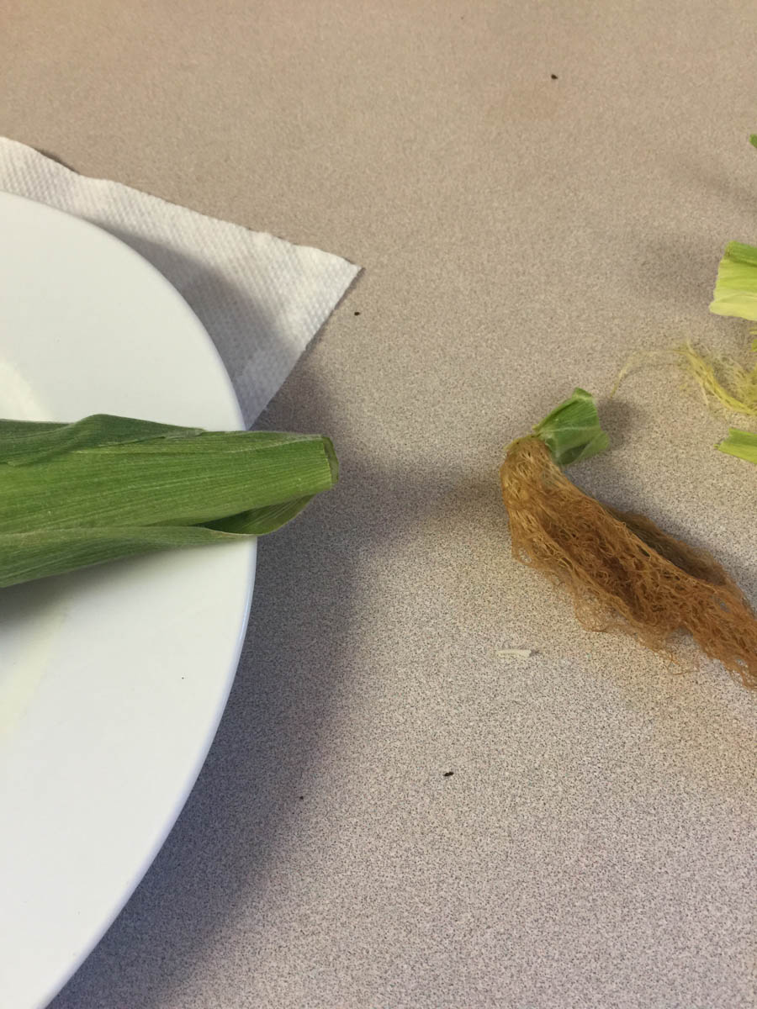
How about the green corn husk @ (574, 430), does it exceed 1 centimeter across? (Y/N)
Y
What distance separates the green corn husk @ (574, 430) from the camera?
34.7 centimeters
